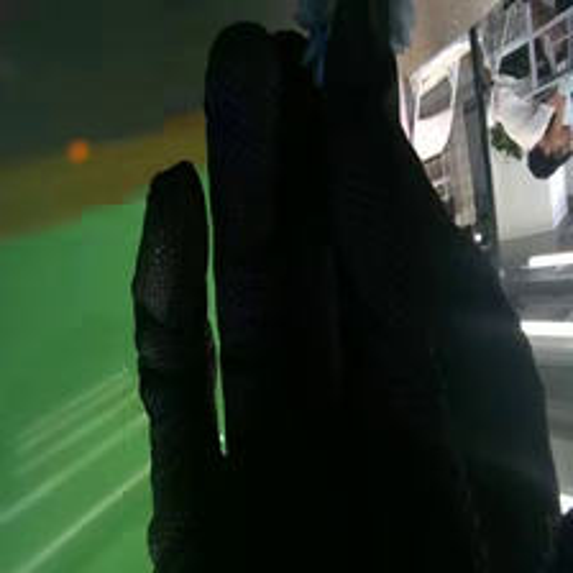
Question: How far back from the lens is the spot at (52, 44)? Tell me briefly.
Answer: The camera is 12.7 cm from the spot at (52, 44).

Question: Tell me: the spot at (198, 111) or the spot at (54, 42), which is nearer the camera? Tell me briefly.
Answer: The closer one is the spot at (54, 42).

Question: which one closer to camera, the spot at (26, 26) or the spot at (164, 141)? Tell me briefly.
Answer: The spot at (26, 26), by the look of it.

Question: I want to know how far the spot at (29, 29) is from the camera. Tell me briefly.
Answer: Roughly 11.9 cm.

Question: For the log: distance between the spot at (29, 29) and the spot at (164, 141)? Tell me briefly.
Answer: That's roughly 11.8 cm.

